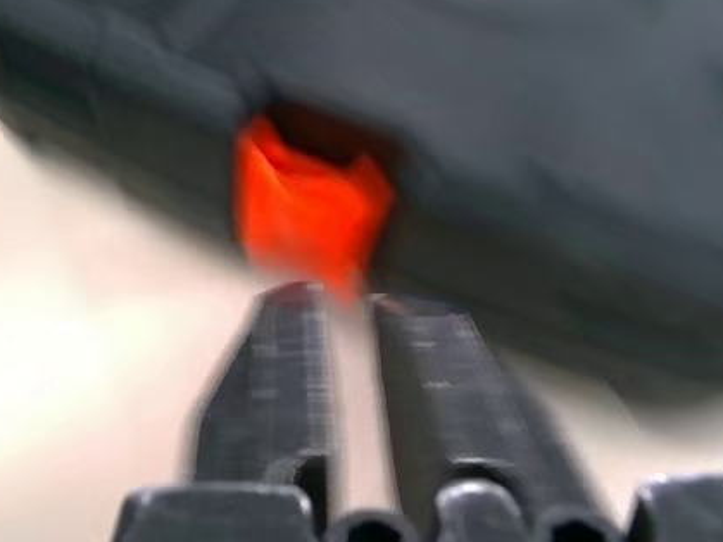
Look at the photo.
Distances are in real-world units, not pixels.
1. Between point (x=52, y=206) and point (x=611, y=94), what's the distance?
14.7 centimetres
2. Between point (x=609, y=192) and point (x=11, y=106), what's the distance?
14.4 centimetres
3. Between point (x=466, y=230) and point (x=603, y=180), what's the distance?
2.8 centimetres
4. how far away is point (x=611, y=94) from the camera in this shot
14.7 centimetres
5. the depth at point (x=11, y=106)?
17.1 centimetres
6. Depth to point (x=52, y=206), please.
19.1 centimetres
